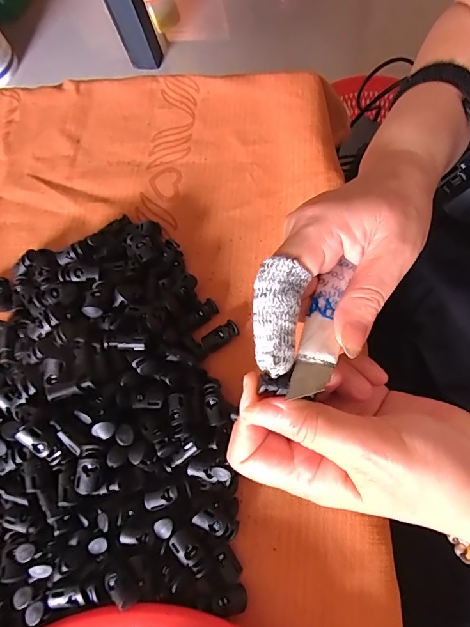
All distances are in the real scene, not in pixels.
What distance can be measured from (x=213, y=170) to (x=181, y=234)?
2.73 inches

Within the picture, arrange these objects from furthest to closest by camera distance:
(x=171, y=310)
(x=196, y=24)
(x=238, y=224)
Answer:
(x=196, y=24) → (x=238, y=224) → (x=171, y=310)

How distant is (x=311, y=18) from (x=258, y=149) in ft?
5.610

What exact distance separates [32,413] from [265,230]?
0.205 metres

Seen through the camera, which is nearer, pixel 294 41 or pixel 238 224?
pixel 238 224

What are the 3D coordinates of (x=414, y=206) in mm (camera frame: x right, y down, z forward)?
(93, -55, 189)

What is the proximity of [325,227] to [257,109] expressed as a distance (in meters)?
0.260

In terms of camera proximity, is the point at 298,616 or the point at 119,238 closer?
the point at 298,616

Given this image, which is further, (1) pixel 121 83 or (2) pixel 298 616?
(1) pixel 121 83

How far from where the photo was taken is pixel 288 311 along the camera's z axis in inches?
6.94

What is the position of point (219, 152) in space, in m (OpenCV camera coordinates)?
(-0.010, -0.148, 0.371)

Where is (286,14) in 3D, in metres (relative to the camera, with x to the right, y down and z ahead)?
(0.231, -1.228, 1.615)

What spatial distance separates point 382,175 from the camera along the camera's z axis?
0.201 meters

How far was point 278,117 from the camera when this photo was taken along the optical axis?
375 mm

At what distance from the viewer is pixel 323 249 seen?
18.1 cm

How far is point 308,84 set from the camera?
0.380 metres

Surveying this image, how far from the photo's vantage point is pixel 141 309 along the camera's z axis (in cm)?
28.3

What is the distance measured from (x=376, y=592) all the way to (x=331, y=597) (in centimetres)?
2.7

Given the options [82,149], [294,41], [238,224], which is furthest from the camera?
[294,41]

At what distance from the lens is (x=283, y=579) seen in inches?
8.89

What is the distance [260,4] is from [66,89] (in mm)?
1500

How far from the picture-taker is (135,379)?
10.38 inches

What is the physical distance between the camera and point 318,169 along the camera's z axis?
330 millimetres
